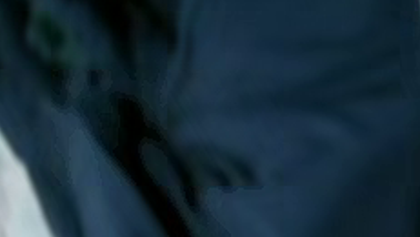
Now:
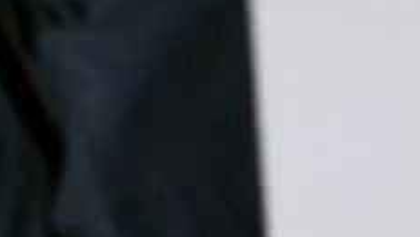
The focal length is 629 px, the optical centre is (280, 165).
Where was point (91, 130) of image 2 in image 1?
out of view
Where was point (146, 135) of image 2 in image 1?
out of view
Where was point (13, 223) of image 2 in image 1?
out of view
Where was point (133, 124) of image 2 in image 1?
out of view
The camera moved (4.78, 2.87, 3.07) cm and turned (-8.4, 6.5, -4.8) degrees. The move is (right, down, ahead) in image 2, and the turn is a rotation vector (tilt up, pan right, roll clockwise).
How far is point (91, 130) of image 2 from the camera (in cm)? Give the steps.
Match in image 1: out of view, so can't triangulate
Depth by eye ≈ 35.1 cm
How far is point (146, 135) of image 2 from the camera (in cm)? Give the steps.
Match in image 1: out of view, so can't triangulate
Depth by eye ≈ 34.2 cm
